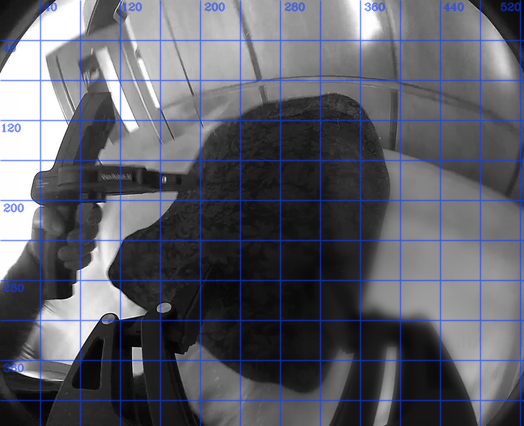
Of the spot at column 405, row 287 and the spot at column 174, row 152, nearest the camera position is the spot at column 405, row 287.
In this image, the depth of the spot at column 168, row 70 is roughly 0.665 m.
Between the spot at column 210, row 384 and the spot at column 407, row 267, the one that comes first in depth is the spot at column 210, row 384.
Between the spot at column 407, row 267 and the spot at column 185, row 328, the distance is 0.225 m.
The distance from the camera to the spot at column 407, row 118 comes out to 0.342 m.
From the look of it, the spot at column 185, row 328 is 0.068 m from the camera.
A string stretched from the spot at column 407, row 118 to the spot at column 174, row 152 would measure 0.717 m.
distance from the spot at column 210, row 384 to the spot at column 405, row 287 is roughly 0.222 m
